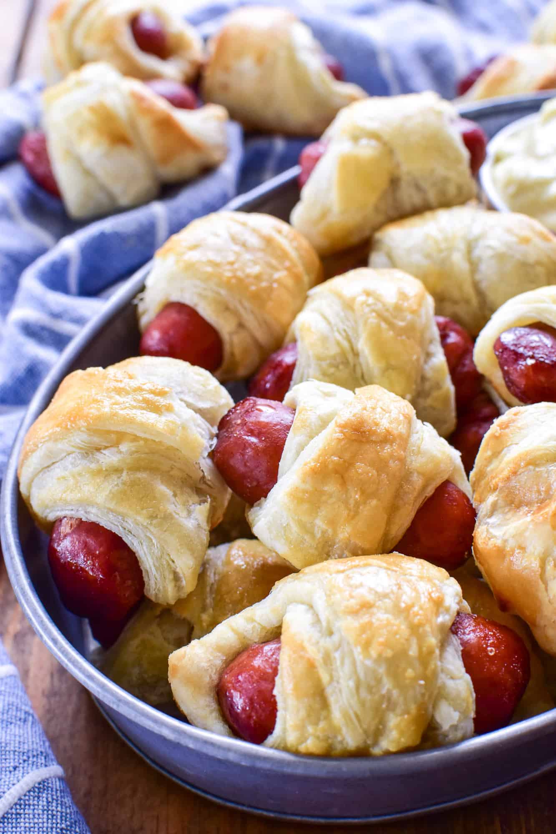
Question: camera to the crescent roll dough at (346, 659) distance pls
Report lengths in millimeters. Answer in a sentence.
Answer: It's about 179 millimeters away.

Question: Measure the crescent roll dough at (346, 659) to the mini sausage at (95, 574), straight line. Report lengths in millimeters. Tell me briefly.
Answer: 49 millimeters

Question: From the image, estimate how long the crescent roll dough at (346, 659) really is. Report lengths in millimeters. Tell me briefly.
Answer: About 44 millimeters, I think.

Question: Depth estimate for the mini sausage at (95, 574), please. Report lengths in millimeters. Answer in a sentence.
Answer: Its depth is about 203 millimeters.

